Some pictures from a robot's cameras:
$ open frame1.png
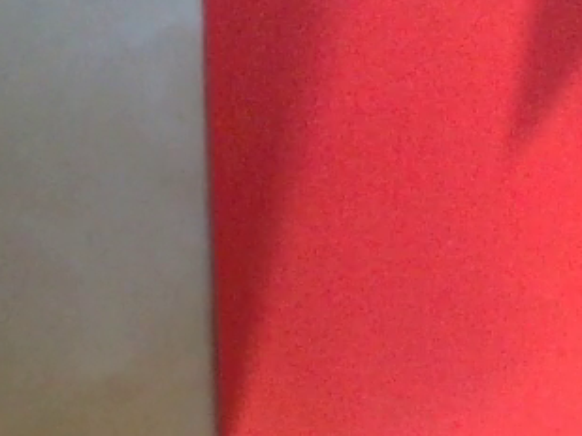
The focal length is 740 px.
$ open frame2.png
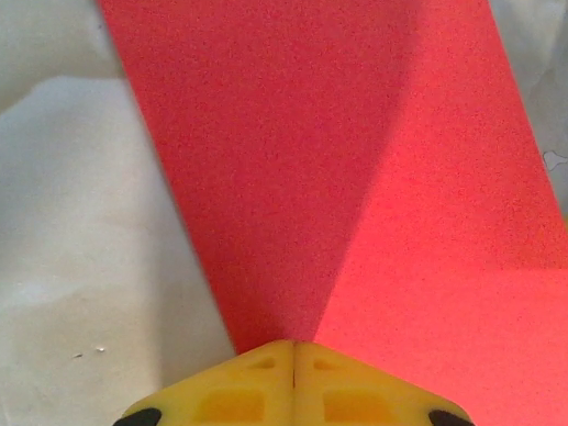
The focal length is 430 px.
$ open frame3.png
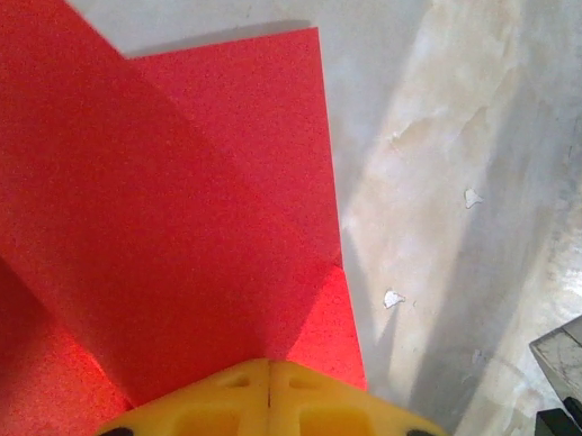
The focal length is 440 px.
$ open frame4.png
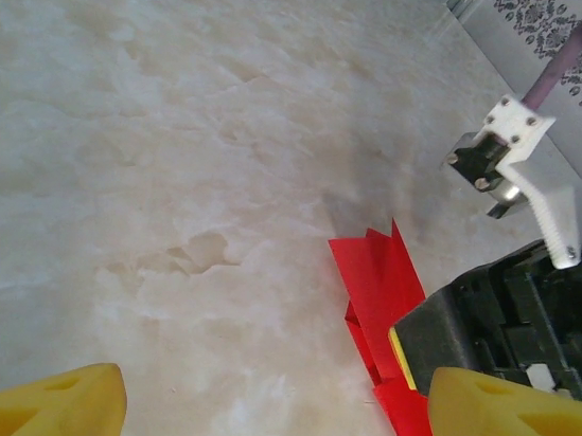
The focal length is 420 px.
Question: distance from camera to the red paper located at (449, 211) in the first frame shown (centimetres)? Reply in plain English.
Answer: Looking through the camera, the red paper located at (449, 211) in the first frame shown is about 10.7 cm away.

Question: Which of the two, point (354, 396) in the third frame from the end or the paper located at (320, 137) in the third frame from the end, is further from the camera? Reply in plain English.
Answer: As for point (354, 396) in the third frame from the end and the paper located at (320, 137) in the third frame from the end, the farther away is the paper located at (320, 137) in the third frame from the end.

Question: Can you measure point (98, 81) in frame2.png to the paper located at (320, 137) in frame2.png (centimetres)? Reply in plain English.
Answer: Straight-line distance, point (98, 81) in frame2.png to the paper located at (320, 137) in frame2.png: 4.5 cm.

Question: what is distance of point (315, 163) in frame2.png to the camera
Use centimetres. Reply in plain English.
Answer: From where the picture was taken, point (315, 163) in frame2.png is about 9.4 cm away.

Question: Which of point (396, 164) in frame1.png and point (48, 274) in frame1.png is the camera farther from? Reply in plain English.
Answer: Of point (396, 164) in frame1.png and point (48, 274) in frame1.png, the more distant from the viewpoint is point (396, 164) in frame1.png.

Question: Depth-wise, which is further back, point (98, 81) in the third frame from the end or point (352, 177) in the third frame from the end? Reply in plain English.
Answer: Out of point (98, 81) in the third frame from the end and point (352, 177) in the third frame from the end, the one further from the camera is point (352, 177) in the third frame from the end.

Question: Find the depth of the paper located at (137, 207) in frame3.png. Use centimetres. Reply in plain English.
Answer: Seen from the camera, the paper located at (137, 207) in frame3.png lies at a depth of 6.6 cm.

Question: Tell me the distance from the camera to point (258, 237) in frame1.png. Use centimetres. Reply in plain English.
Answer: Relative to the camera, point (258, 237) in frame1.png sits at a depth of 9.1 cm.

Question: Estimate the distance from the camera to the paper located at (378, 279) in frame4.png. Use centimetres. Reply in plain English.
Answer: From where the picture was taken, the paper located at (378, 279) in frame4.png is about 30.0 cm away.

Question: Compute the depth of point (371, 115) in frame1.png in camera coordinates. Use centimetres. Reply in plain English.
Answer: From where the picture was taken, point (371, 115) in frame1.png is about 9.7 cm away.

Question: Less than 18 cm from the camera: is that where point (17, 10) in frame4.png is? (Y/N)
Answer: N

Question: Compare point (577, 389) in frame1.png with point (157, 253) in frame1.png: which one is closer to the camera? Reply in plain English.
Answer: Comparing point (577, 389) in frame1.png with point (157, 253) in frame1.png, the nearer to the camera is point (157, 253) in frame1.png.

